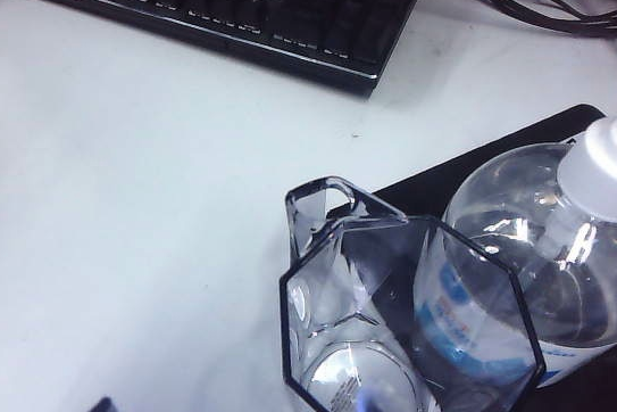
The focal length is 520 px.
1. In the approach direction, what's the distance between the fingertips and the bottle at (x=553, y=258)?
approx. 8.7 centimetres
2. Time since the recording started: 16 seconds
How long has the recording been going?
16 seconds
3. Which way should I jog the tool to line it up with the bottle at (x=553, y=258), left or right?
right
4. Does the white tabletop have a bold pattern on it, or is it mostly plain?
It is mostly plain, with just a few faint smudges and specks.
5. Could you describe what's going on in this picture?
A clear, angular plastic pitcher or cup with a handle sits on a white surface, next to a clear bottle with a white top. There is something flat and black beneath or behind them. Part of a black keyboard shows at the top, and some dark cables are in the upper right corner.
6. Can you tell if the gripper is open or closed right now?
No, too little of the gripper is clearly in view to tell.
